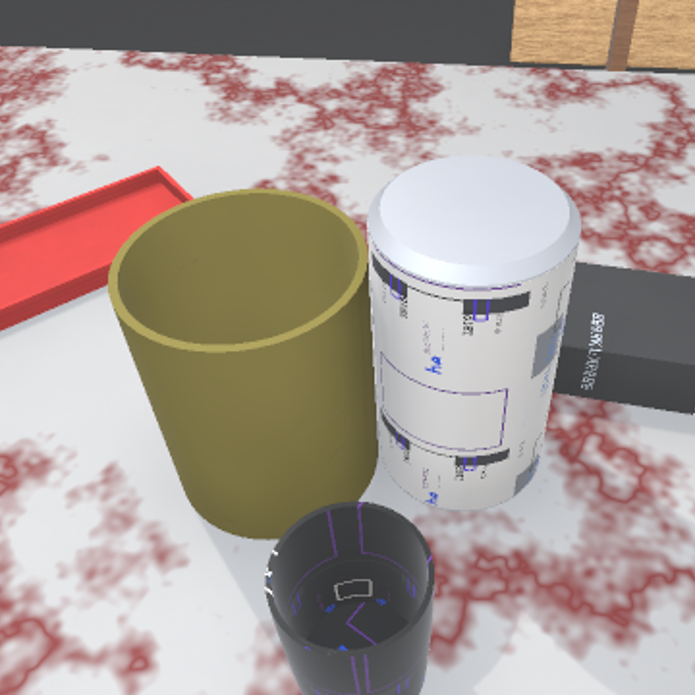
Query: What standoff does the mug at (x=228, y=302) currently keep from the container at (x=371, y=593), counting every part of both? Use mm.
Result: 31
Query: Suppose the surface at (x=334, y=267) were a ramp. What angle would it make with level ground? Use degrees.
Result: 90
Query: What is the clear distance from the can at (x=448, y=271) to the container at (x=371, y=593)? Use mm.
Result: 40
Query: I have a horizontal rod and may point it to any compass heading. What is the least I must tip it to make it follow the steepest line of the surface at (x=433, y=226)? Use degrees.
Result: 0
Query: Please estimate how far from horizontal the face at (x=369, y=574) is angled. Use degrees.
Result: 88
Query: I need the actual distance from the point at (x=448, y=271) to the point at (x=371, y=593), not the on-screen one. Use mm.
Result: 121
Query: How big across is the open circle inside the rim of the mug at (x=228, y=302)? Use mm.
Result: 77
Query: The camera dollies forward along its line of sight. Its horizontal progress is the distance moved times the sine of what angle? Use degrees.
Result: 45
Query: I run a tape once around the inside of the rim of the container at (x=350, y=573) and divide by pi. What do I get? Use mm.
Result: 44
